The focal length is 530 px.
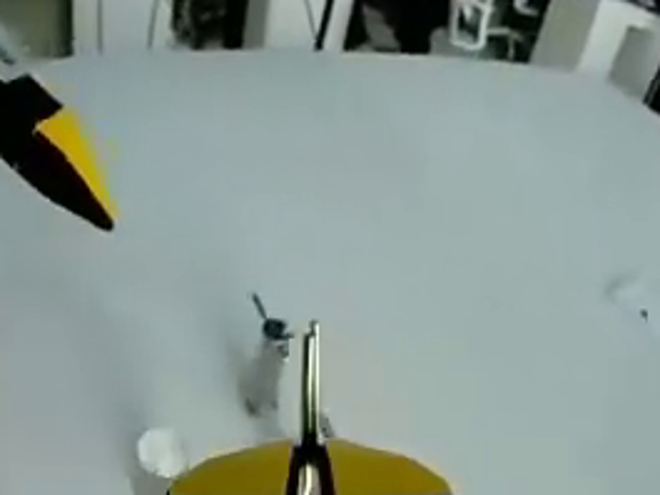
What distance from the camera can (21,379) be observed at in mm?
230

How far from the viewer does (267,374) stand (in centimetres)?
23.0

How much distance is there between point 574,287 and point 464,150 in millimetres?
195

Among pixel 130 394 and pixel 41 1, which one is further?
pixel 41 1

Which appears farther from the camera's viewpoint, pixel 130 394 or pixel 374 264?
pixel 374 264

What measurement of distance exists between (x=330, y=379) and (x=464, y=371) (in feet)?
0.279

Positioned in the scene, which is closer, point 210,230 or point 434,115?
point 210,230

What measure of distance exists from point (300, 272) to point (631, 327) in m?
0.270

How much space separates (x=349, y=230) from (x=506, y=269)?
0.413 feet

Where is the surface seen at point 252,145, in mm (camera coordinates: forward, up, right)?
(441, 87, -65)

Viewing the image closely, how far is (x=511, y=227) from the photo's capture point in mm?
440

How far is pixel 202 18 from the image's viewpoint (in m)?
2.477

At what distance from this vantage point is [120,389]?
0.805 feet

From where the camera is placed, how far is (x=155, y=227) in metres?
0.338

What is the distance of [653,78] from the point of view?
10.731 feet

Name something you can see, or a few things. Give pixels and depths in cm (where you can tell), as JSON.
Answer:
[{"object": "table", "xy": [449, 225], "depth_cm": 41.9}, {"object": "cotter pin", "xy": [312, 394]}]

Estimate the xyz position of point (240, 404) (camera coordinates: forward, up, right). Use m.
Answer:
(0.258, -0.080, -0.044)

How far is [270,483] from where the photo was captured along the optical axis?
0.304 feet
